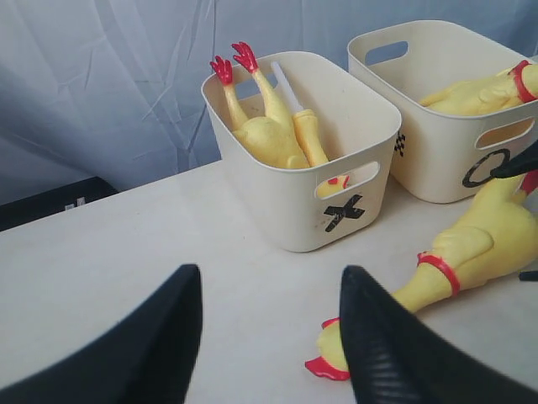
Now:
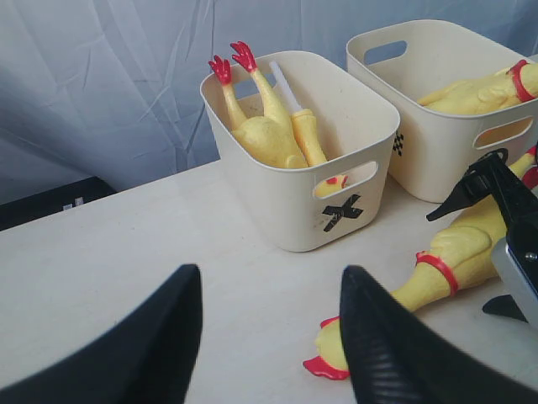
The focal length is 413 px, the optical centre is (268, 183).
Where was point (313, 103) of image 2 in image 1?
[314, 104]
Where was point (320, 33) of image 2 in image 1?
[322, 33]
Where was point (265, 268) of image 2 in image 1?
[266, 268]
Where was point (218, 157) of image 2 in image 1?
[220, 158]
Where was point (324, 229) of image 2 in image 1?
[326, 229]
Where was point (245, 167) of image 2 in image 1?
[246, 167]
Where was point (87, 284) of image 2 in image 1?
[88, 285]
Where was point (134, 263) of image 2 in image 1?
[136, 264]
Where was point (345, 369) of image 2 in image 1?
[345, 369]
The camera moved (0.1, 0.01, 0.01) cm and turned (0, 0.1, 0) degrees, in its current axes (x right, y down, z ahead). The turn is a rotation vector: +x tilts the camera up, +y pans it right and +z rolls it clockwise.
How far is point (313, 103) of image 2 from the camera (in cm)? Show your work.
Match in image 1: (314, 104)
Lens distortion: small
Corrected for the turn = (314, 104) rotated by (0, -0.1, 0) degrees = (313, 104)
Parallax in y = 104 − 103 = 1 px, too small to triangulate
Estimated depth ≈ 63.0 cm
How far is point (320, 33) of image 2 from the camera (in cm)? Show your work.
Match in image 1: (322, 33)
Lens distortion: small
Corrected for the turn = (322, 33) rotated by (0, -0.1, 0) degrees = (321, 33)
Parallax in x = 321 − 320 = 1 px, too small to triangulate
Estimated depth ≈ 75.9 cm
